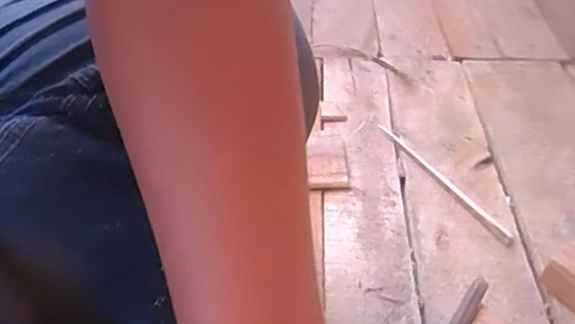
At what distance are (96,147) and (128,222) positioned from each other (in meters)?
0.033

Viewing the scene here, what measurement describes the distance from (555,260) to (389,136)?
0.204 meters

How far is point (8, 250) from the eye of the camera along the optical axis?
0.654ft

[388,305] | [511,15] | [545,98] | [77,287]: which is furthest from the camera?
[511,15]

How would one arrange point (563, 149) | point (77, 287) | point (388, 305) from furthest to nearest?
point (563, 149) > point (388, 305) > point (77, 287)

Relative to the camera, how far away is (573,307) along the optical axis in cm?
38.1

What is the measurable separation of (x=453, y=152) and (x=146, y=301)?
1.244 feet

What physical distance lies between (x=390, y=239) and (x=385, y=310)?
0.069 meters

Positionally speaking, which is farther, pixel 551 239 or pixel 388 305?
pixel 551 239

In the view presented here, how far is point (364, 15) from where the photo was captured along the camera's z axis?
2.298ft

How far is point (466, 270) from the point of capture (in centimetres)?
41.6

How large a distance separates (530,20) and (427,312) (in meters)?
0.469

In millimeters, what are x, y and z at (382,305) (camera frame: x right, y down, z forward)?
(72, 108, 395)

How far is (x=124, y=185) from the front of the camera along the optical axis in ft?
0.697

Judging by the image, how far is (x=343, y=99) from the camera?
589mm

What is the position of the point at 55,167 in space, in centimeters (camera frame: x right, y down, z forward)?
(-9.2, 0.2, 20.7)

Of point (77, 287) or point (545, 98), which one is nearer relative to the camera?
point (77, 287)

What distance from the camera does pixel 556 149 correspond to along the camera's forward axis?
0.526 meters

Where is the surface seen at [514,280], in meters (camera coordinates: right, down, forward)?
(0.178, 0.093, 0.411)

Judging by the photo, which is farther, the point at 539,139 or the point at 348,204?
the point at 539,139

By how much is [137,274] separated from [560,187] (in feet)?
1.344

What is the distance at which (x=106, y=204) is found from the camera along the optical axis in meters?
0.211

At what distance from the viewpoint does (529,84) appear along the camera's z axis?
60.0cm
